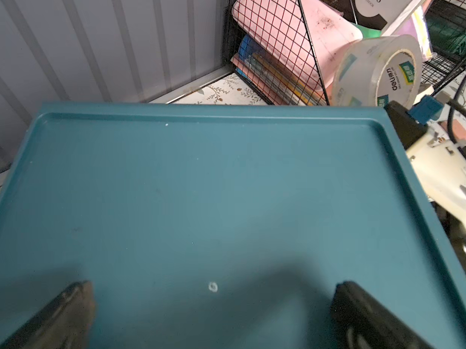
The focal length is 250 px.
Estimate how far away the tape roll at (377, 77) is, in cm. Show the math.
Actual size ≈ 10.4 cm
Edge pixels: (337, 69), (420, 71)
Size in the image = √((420 - 337)² + (71 - 69)²) = 83 px
Distance = focal length · actual size / size in the image = 250 · 10.4 / 83 = 31.3 cm
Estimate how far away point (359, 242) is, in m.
0.111
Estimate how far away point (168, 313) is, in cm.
9.7
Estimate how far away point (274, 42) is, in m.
0.387
